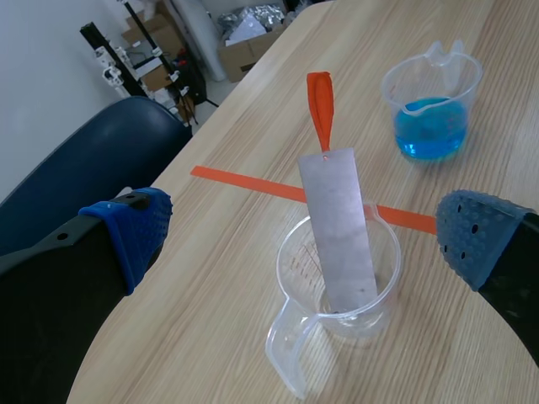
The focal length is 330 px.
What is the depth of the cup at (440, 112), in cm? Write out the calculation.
Physical size ≈ 11.0 cm
Opposite edges: (424, 54), (452, 151)
Size in the image = √((452 − 424)² + (151 − 54)²) = 101 px
Distance = focal length × physical size ÷ size in the image = 330 × 11.0 ÷ 101 = 35.9 cm
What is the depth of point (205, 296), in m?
0.372
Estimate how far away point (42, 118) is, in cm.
121.0
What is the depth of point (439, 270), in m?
0.297
